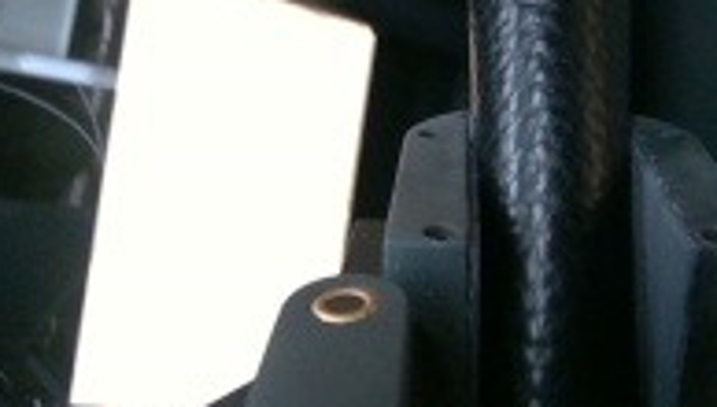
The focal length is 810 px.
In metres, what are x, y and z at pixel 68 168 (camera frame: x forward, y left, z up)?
(1.735, 0.586, 0.077)

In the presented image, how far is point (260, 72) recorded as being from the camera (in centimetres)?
29.3

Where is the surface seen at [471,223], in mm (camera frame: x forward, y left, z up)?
(83, -12, -2)

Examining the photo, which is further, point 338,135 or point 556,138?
point 338,135

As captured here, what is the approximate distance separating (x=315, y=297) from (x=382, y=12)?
0.107 m

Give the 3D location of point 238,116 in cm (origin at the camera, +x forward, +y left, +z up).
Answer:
(30.3, 4.3, 3.3)

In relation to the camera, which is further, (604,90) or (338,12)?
(338,12)

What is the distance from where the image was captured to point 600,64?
9.3 cm

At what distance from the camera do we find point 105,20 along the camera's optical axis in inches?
58.38

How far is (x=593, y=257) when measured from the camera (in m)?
0.089

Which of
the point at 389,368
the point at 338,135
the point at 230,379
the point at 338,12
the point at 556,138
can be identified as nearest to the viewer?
the point at 389,368

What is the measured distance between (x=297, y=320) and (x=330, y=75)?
19.5 centimetres

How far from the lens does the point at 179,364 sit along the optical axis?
1.057ft

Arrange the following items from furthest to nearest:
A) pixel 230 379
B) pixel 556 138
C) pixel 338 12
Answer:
pixel 230 379, pixel 338 12, pixel 556 138

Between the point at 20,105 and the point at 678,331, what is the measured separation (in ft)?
5.803

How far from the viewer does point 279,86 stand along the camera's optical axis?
0.283 metres

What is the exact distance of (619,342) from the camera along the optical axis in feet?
0.288

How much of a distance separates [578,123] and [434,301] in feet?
0.095

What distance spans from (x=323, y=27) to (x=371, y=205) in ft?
0.306

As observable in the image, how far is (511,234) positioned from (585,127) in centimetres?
1.5

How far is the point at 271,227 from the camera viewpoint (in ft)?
0.923

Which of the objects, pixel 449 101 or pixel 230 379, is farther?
pixel 230 379

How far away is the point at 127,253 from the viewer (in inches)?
14.23
